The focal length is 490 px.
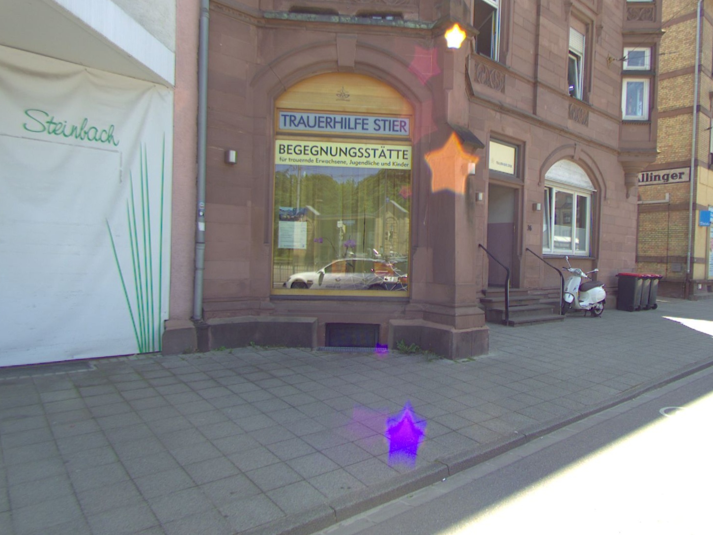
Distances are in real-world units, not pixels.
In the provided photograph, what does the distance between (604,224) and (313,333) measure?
10322mm

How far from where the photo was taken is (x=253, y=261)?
715 centimetres

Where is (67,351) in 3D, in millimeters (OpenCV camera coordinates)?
(-3281, 920, 5806)

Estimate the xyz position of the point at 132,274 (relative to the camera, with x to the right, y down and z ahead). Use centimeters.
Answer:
(-274, 8, 620)

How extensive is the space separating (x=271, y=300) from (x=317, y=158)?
2167mm

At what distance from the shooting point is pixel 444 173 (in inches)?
273

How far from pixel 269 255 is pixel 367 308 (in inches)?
63.6

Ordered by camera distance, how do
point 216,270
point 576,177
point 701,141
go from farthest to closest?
1. point 701,141
2. point 576,177
3. point 216,270

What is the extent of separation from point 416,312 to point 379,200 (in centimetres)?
187

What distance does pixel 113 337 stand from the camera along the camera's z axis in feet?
19.9

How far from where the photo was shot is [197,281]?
6.55 m

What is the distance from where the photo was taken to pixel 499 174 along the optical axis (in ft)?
34.5

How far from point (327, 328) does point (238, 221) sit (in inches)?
76.4

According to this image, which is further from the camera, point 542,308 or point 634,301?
point 634,301

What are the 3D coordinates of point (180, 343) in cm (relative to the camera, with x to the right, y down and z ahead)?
(-222, 93, 635)

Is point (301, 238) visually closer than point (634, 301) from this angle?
Yes

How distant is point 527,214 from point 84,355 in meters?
9.13

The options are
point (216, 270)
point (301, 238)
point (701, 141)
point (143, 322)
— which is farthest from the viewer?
point (701, 141)

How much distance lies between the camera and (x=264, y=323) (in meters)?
6.96

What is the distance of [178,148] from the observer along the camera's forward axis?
21.1 ft

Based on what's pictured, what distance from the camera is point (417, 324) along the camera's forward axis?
23.0 ft

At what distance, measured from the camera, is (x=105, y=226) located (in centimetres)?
600
